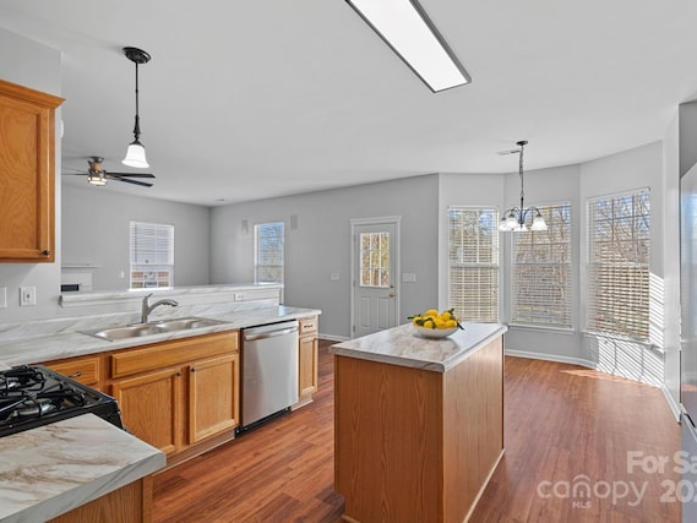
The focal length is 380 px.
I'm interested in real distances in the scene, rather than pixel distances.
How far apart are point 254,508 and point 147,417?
0.87 m

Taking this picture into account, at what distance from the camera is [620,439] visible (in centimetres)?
292

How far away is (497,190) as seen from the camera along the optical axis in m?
5.57

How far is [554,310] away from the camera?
5189 millimetres

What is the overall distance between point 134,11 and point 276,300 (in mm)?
2857

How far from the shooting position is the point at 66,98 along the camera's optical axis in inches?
126

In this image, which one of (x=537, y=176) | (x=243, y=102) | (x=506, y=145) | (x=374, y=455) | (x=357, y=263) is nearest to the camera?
(x=374, y=455)

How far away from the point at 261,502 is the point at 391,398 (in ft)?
3.45

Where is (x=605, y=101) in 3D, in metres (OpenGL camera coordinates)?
(2.13, 1.33, -3.09)

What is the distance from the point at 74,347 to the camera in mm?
2097

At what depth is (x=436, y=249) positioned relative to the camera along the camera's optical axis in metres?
5.61

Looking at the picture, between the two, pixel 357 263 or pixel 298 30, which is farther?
pixel 357 263

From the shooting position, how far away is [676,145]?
3.29 metres

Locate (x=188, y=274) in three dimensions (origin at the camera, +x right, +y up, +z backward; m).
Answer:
(-3.47, -0.29, -8.42)

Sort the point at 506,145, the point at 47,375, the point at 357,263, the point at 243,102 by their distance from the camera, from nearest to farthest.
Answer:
the point at 47,375, the point at 243,102, the point at 506,145, the point at 357,263

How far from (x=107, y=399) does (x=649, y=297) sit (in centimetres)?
512

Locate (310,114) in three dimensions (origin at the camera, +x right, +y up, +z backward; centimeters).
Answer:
(-34, 134, -350)

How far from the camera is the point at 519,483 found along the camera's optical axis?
2360 mm

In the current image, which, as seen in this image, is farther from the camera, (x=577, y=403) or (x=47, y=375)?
(x=577, y=403)

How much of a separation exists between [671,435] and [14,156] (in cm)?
488

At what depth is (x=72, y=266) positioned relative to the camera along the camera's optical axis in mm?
6454

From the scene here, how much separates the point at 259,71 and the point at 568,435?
11.9ft

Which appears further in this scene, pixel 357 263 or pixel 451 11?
pixel 357 263
